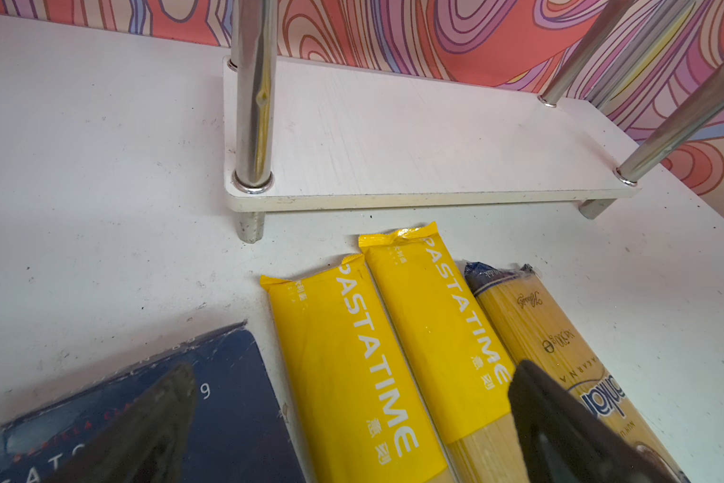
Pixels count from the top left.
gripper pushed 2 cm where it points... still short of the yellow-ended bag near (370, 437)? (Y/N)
Y
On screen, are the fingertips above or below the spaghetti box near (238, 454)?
above
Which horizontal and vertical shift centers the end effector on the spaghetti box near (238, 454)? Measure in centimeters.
4.9 to the left / 7.1 down
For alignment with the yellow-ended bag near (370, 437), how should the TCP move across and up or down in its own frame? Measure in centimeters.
1.4 to the right / 11.7 down
